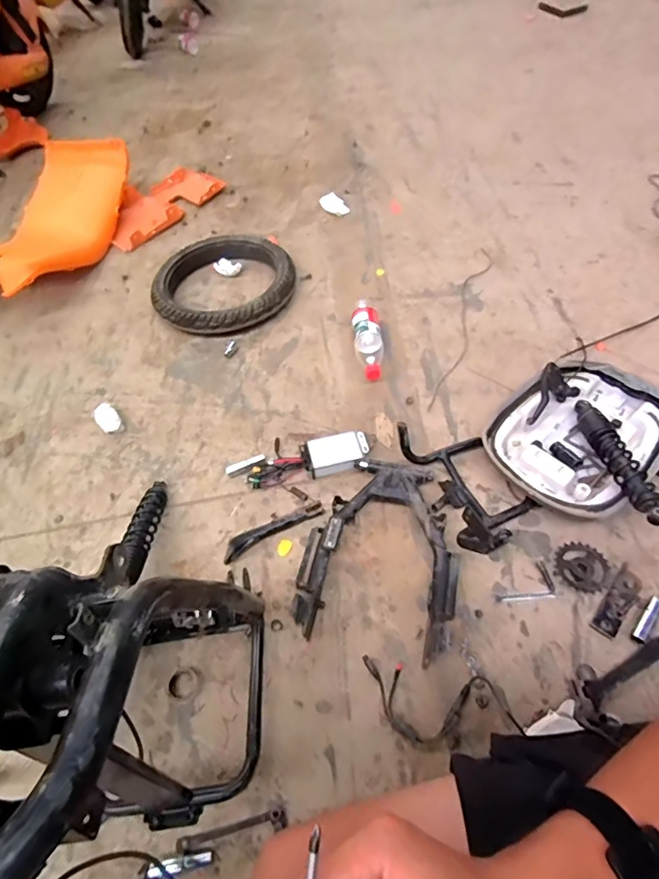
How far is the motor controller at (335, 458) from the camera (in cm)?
95.0
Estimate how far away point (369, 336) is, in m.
1.09
